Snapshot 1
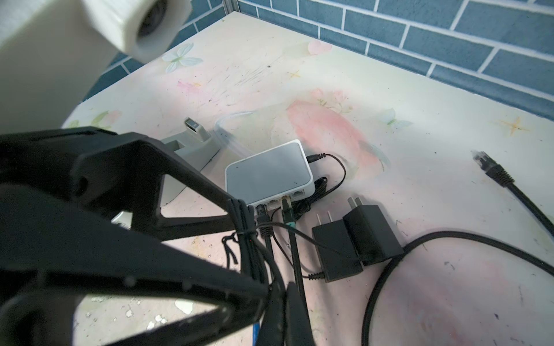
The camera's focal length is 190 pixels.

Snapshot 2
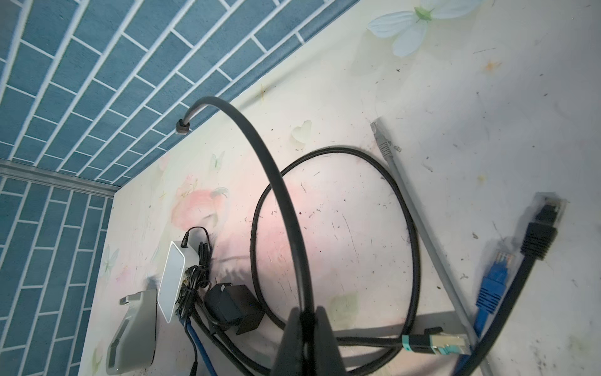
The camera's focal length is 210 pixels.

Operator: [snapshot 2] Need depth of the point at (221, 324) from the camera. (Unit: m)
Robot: 0.264 metres.
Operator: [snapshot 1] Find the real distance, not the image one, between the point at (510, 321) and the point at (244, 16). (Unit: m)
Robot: 0.705 metres.
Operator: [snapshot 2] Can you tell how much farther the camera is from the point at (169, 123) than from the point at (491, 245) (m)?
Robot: 0.345 metres.
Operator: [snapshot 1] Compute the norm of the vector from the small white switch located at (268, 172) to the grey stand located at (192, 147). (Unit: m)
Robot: 0.120 metres.
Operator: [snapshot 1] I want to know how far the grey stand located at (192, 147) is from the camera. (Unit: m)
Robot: 0.270 metres.
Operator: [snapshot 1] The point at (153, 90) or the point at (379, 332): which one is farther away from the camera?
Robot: The point at (153, 90).
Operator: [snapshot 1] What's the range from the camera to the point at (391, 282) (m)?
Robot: 0.192 metres.
